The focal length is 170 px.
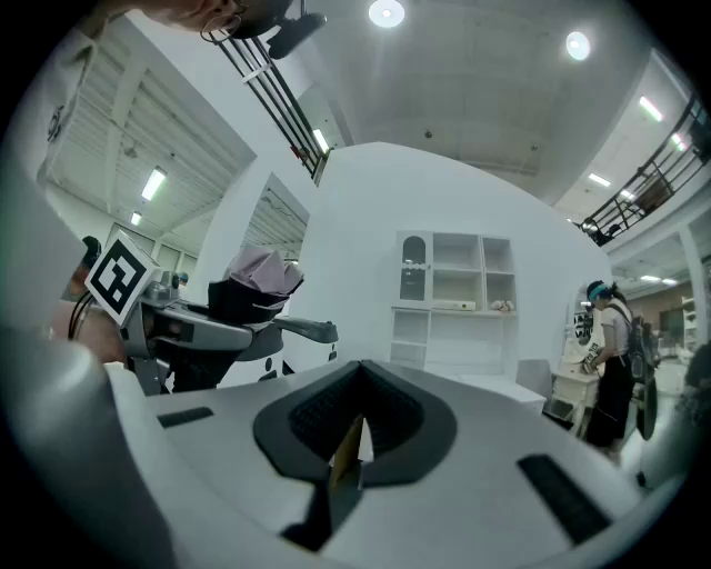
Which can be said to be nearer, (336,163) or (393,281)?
(393,281)

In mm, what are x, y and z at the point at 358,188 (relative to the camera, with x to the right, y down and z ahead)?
(4, -1039, 1744)

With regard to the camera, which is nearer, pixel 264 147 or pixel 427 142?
pixel 264 147

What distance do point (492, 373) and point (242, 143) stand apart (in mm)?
2716

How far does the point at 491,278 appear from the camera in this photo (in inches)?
41.44

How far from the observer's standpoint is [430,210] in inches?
55.79

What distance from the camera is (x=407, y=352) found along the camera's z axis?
4.136 ft

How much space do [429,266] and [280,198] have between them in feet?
5.413

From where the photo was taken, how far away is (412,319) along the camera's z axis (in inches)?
51.40

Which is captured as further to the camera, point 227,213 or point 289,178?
point 289,178

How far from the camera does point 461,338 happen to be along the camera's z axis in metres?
1.176

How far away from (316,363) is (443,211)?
1605mm

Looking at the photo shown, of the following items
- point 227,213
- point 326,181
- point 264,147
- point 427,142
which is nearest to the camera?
point 227,213

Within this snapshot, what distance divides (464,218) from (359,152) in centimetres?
160.8

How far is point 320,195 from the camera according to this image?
74.83 inches

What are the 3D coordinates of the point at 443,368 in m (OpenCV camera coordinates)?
(0.680, 0.696, 1.155)

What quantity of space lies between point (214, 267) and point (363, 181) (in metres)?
1.675

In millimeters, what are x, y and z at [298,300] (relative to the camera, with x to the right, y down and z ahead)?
(-601, 200, 1626)

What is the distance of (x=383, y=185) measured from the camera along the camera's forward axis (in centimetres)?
164.8

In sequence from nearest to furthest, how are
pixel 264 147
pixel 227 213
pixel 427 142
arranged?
pixel 227 213 < pixel 264 147 < pixel 427 142

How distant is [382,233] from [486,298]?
3.306ft

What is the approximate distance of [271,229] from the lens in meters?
2.370

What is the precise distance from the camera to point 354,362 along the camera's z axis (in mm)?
103
